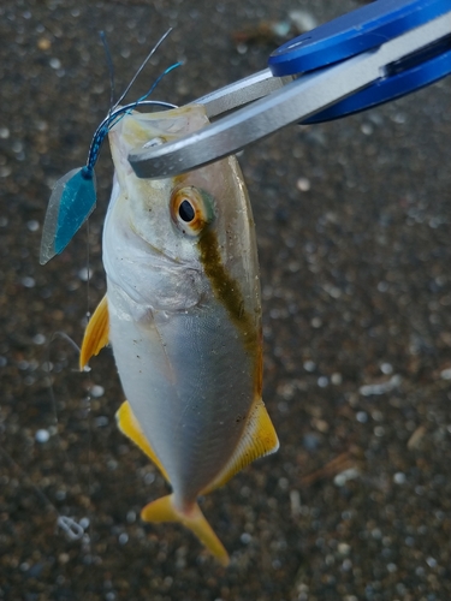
Operator: Kindly provide the distance between the fishing lure at (83, 178) and the fish at (182, 321). Reply in plain English.
Robot: They're about 2.4 inches apart.
Operator: Which one's nearer, point (375, 64) or point (231, 412)? Reply in plain English.
Robot: Point (375, 64), by the look of it.
Operator: how far away is the fishing lure at (83, 178) from the camera in this shot
Reply in plain English.
Robot: It's about 11.9 inches away.
Operator: Give the depth of the fish at (182, 321) relative to the camera. Reply in plain English.
Robot: Around 12.7 inches.
Operator: Quick check: how far is point (217, 361) from point (375, 64)? Reply in plain English.
Robot: Estimated: 4.8 inches.
Operator: dist point (178, 309) to point (231, 412)? Reply in plain English.
Robot: 1.9 inches
Operator: Can you tell how far point (178, 309) is from the camera? Reply in plain English.
Robot: About 12.6 inches.
